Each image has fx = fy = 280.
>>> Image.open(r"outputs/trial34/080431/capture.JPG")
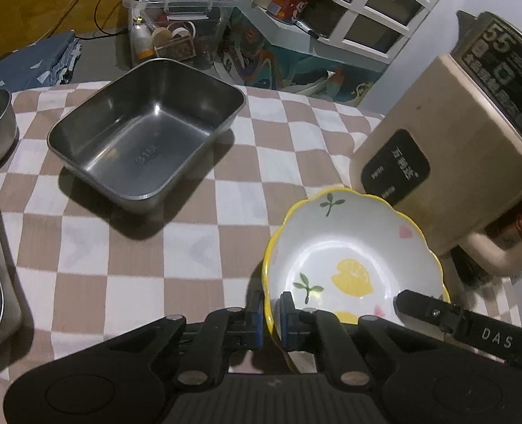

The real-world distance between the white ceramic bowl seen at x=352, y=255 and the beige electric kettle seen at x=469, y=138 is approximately 13 centimeters.
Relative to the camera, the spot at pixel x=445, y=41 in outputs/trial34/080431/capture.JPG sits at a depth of 41 centimeters.
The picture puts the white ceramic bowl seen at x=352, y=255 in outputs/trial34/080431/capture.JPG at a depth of 20 centimeters.
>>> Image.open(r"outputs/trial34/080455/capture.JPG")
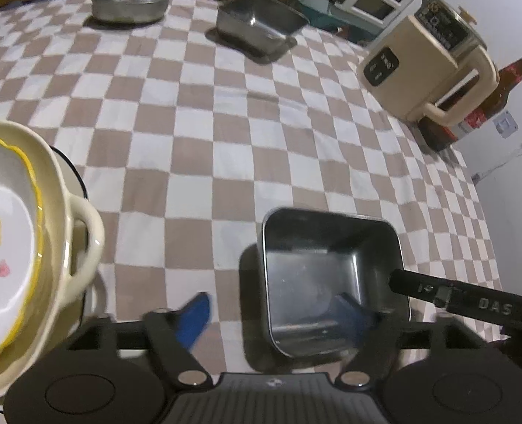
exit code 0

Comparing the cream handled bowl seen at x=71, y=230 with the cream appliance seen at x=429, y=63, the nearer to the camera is the cream handled bowl.
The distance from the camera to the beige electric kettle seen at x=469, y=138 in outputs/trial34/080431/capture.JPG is 15 centimeters.
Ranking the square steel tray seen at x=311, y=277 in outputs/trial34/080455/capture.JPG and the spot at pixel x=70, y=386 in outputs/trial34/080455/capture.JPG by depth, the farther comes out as the square steel tray seen at x=311, y=277 in outputs/trial34/080455/capture.JPG.
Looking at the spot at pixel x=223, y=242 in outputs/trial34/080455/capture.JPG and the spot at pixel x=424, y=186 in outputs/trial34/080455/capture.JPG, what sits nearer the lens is the spot at pixel x=223, y=242 in outputs/trial34/080455/capture.JPG.
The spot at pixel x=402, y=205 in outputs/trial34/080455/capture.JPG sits 32 centimeters from the camera.
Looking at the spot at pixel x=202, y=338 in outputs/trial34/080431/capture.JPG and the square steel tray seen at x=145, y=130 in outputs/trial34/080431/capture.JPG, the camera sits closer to the spot at pixel x=202, y=338 in outputs/trial34/080431/capture.JPG.
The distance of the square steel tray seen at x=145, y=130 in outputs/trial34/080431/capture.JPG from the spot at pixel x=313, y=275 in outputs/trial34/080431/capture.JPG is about 19 centimeters.
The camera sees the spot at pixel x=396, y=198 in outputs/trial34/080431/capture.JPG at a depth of 21 centimeters.
